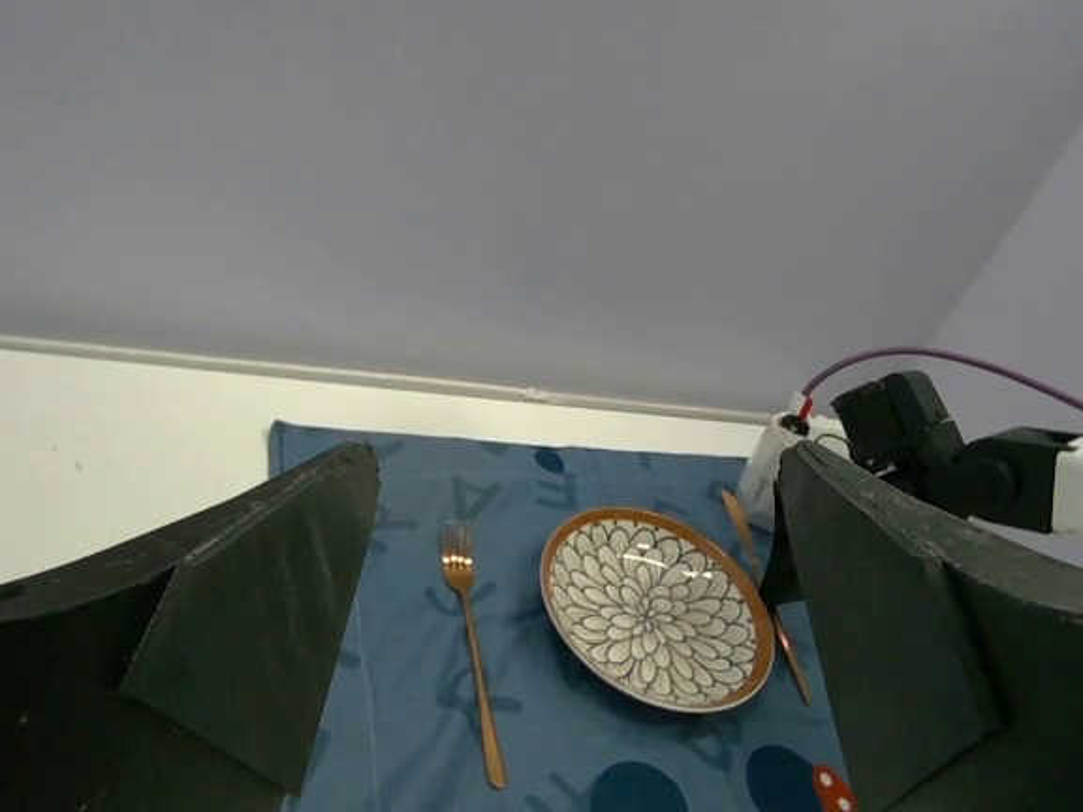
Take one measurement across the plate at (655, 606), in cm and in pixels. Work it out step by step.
Actual span: about 20.5 cm
Opposite edges: (552, 537), (763, 685)
Apparent span = sqrt((763 - 552)^2 + (685 - 537)^2) = 258 px
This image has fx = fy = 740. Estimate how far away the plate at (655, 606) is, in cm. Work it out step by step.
Distance = focal length * actual span / apparent span = 740 * 20.5 / 258 = 58.8 cm
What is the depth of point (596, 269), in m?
0.793
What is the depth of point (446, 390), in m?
0.789
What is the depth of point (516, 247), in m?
0.747
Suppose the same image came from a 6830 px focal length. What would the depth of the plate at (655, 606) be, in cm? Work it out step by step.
Distance = focal length * actual span / apparent span = 6830 * 20.5 / 258 = 542.7 cm
